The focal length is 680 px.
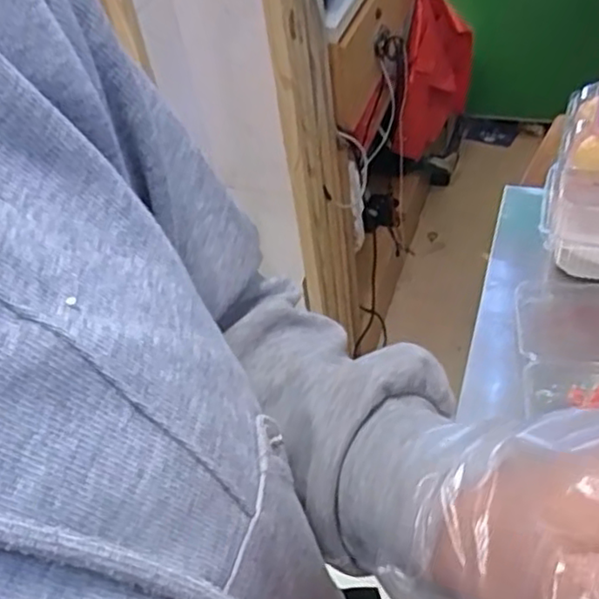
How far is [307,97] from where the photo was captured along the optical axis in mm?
1101

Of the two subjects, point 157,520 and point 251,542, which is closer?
point 157,520

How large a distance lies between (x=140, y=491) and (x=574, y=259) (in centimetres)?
68.1

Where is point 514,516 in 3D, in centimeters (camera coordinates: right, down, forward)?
(5.7, 5.7, 16.7)

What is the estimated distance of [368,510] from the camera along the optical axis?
22.3cm

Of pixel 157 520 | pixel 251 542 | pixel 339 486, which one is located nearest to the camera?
pixel 157 520

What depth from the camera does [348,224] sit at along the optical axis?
133.6cm

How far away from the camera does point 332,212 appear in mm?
1267

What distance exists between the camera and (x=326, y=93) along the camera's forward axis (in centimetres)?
118.0

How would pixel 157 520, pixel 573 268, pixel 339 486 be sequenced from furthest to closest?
pixel 573 268, pixel 339 486, pixel 157 520

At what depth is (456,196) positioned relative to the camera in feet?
6.976

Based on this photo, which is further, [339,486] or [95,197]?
[339,486]

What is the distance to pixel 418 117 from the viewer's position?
192.5cm

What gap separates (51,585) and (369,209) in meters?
1.733

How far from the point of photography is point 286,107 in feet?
3.473

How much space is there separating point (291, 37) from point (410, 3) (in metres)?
0.748

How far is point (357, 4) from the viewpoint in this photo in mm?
1258

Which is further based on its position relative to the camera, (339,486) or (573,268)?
(573,268)

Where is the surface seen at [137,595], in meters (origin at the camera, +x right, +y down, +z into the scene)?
(-0.035, 0.064, 0.138)

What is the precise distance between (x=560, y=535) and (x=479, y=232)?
1936mm

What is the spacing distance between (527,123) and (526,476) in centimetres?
236.0

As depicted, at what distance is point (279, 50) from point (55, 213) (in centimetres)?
87.9

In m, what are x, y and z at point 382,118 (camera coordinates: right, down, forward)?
(0.201, -0.401, 1.695)
